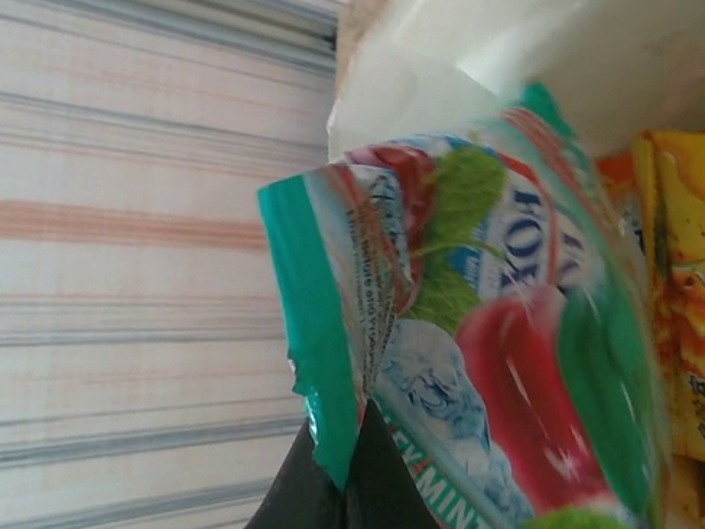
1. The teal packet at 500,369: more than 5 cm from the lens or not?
Yes
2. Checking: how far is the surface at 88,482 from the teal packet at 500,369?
58.9 cm
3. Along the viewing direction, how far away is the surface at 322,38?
68.7 cm
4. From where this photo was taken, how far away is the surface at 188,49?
62.2 cm
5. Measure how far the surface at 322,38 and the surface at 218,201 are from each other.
24.1 cm
